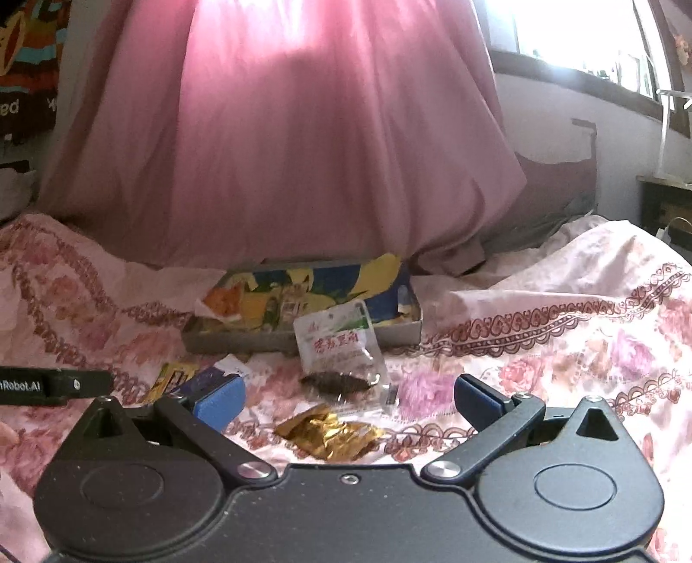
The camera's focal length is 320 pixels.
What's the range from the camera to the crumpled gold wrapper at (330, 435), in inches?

11.8 inches

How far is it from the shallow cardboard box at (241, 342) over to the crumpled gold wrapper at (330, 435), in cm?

21.0 centimetres

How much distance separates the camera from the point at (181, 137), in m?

0.702 metres

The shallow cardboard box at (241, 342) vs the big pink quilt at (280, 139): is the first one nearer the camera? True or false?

True

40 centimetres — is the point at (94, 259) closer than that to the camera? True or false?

False

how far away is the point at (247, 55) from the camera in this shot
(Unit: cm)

63.0 centimetres

